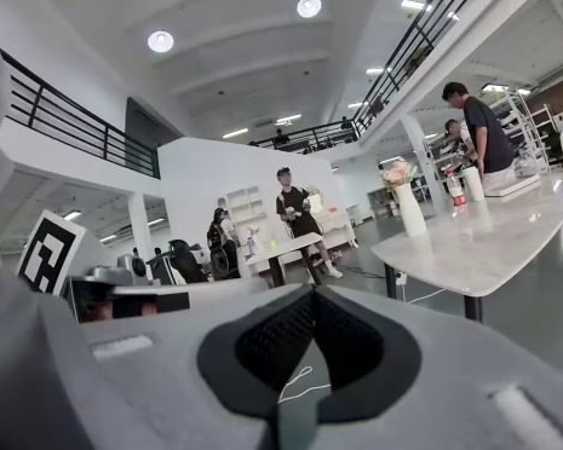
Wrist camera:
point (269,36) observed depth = 3.89 metres
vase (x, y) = (409,209)
